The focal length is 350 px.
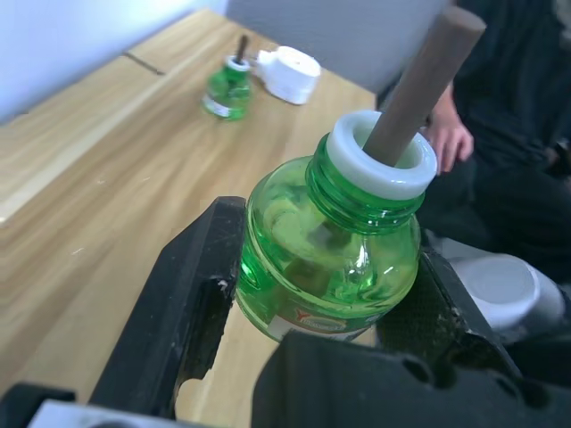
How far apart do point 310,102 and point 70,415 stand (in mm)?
458

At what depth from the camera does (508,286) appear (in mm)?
345

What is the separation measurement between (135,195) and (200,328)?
0.238m

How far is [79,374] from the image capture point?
203 mm

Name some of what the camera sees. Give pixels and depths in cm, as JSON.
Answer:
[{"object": "white mosquito repellent heater", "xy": [287, 72], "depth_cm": 40.2}, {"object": "green liquid bottle", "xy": [331, 258], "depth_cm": 6.9}]

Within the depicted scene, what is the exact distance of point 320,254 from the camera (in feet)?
0.226

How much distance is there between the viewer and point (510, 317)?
331mm

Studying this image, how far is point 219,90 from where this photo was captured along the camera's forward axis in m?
0.338

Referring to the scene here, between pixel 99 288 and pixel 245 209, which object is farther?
pixel 99 288

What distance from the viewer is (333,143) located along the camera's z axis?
63 millimetres

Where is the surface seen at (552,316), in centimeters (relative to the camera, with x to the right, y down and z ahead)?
(25.4, 9.9, 32.9)

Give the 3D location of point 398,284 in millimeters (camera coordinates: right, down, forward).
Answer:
(23, 15, 73)

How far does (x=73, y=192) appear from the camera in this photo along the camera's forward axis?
0.259m

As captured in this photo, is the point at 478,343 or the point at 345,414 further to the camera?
the point at 478,343

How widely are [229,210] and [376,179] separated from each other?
36 millimetres

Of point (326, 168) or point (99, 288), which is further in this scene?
point (99, 288)

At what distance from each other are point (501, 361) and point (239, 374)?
18.8 cm

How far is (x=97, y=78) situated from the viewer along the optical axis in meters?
0.333
